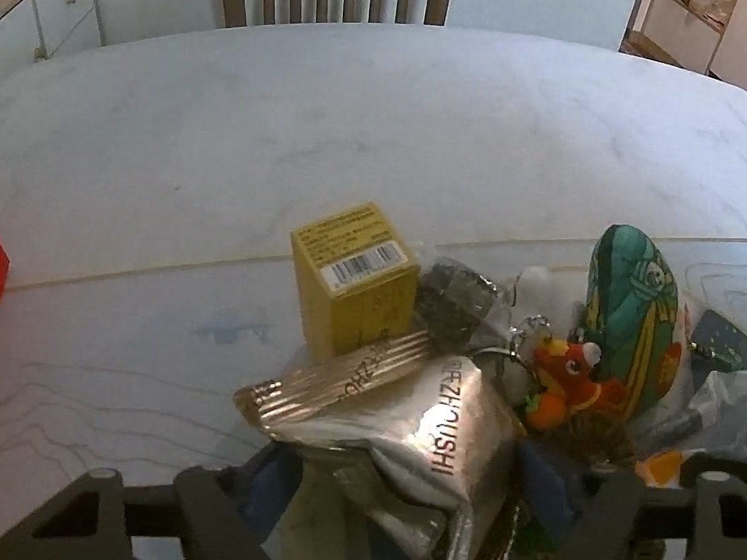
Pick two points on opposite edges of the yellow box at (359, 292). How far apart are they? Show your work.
Actual size: about 4.2 cm
Edges: (334, 215), (375, 340)
Size in pixels = sqrt((375 - 334)^2 + (340 - 215)^2) = 132 px
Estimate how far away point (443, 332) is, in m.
0.185
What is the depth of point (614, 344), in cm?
18.9
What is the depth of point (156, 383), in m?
0.197
